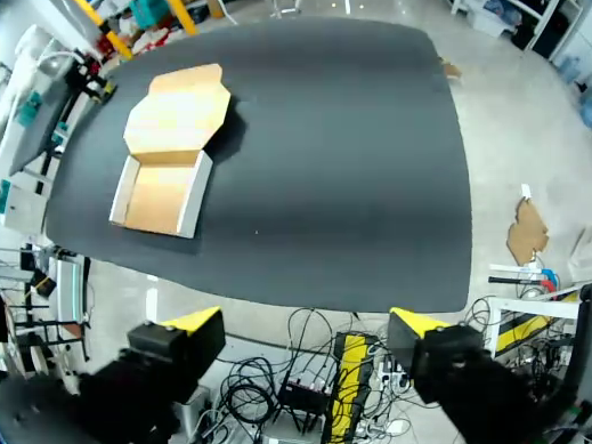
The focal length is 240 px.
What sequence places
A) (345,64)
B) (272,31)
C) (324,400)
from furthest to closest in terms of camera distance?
(324,400), (272,31), (345,64)

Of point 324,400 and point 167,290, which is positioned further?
point 167,290

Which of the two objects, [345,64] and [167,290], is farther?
[167,290]

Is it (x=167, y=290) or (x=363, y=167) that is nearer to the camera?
(x=363, y=167)

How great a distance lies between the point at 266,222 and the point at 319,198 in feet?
0.294

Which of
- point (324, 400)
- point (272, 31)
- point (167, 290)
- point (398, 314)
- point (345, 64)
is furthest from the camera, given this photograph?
point (167, 290)

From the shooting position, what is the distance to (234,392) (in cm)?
87.1

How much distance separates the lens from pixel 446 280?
1.009 ft

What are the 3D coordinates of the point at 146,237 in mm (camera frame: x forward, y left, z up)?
(392, 286, -31)

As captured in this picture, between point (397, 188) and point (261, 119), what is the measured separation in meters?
0.268

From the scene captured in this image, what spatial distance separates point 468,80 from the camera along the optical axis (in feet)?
3.920

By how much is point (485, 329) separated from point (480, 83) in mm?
1702

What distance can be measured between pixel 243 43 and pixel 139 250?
54.5 cm

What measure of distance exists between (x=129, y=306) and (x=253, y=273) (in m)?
1.364

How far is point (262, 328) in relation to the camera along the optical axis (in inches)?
40.75

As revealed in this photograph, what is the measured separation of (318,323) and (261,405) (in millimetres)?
492

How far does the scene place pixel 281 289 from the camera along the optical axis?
1.116 ft

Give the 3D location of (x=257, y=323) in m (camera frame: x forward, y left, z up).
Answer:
(1.045, 0.184, -0.477)

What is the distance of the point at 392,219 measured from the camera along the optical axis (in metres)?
0.339

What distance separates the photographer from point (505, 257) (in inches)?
36.57

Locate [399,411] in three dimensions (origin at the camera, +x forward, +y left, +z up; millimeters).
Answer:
(860, -528, -984)

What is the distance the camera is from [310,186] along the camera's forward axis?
0.367 meters

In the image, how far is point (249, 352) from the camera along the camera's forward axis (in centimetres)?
94.2
